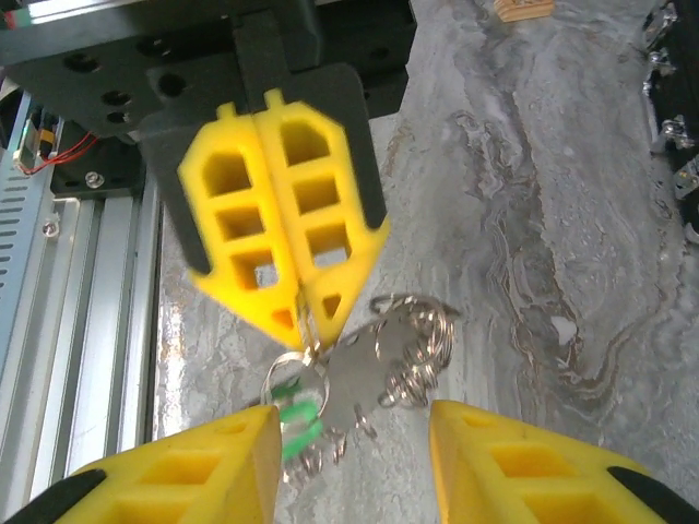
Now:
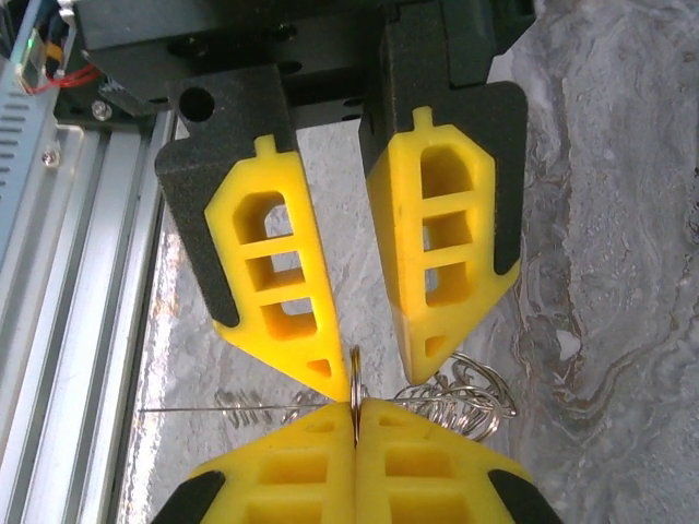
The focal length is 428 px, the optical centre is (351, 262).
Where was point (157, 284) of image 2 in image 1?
[162, 330]
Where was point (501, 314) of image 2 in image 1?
[495, 310]
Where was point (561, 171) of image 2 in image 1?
[528, 172]
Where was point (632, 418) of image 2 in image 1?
[641, 390]
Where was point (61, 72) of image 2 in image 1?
[55, 152]
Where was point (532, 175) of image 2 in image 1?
[501, 179]
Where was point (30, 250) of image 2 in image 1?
[37, 316]
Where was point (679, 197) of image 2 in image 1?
[641, 178]
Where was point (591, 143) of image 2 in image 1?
[550, 144]
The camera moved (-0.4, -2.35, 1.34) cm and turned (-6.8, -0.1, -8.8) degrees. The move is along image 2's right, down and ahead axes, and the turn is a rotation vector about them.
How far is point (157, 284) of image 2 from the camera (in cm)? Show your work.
Match in image 1: (162, 330)
Lens distortion: small
Without the rotation = (162, 330) rotated by (6.8, 0.1, 8.8) degrees = (160, 250)
Shift in y = 250 - 284 = -34 px
Pixels from centre = 250 - 262 = -12 px
Depth = (focal length × move down - pixels from centre × move ahead) / shift = (428 × (-2.35) - (-12) × 1.34) / (-34) = (-1005.8 - (-16.08)) / (-34) = -989.72 / (-34) = 29.1 cm
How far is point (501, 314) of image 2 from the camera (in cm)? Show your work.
Match in image 1: (495, 310)
Lens distortion: small
Without the rotation = (495, 310) rotated by (6.8, 0.1, 8.8) degrees = (489, 281)
Shift in y = 281 - 314 = -33 px
Pixels from centre = 281 - 262 = 19 px
Depth = (focal length × move down - pixels from centre × move ahead) / shift = (428 × (-2.35) - 19 × 1.34) / (-33) = (-1005.8 - 25.46) / (-33) = -1031.26 / (-33) = 31.3 cm
